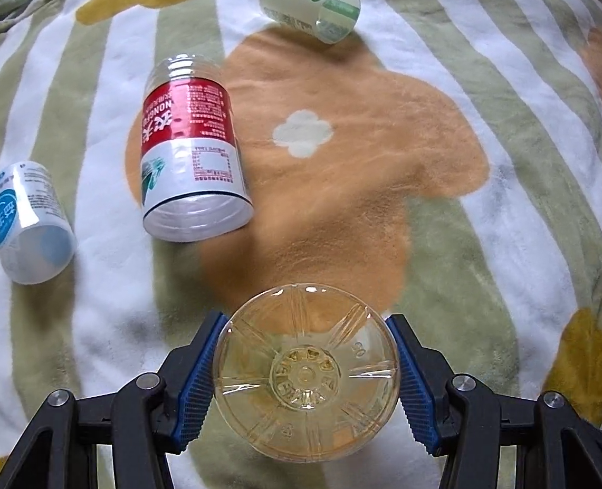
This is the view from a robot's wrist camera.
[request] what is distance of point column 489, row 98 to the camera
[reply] 24.6 cm.
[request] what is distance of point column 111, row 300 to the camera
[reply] 18.2 cm.
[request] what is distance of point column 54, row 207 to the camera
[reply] 17.4 cm.
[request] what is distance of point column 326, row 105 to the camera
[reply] 24.0 cm.
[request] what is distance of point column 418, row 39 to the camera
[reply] 27.6 cm.
